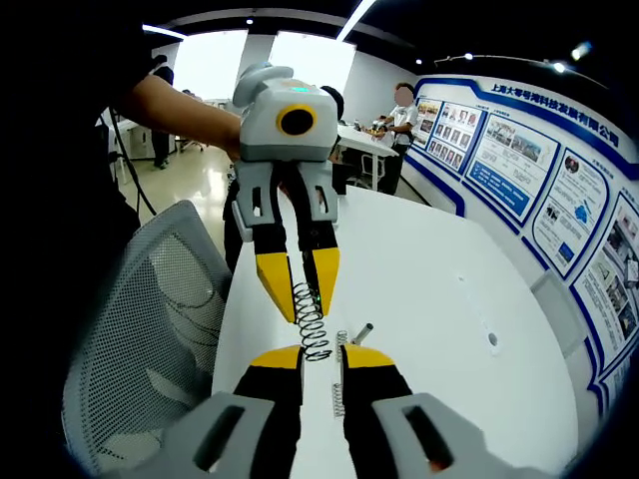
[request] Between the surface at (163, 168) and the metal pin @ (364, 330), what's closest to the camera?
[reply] the metal pin @ (364, 330)
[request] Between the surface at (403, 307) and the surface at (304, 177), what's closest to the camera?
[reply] the surface at (304, 177)
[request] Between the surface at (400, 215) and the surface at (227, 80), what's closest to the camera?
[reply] the surface at (400, 215)
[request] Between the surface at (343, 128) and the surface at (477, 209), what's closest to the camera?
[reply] the surface at (477, 209)
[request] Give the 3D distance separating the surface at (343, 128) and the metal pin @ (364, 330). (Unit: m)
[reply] roughly 3.14 m
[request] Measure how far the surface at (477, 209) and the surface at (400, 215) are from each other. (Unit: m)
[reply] roughly 2.21 m
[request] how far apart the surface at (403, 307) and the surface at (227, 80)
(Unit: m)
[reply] roughly 5.06 m
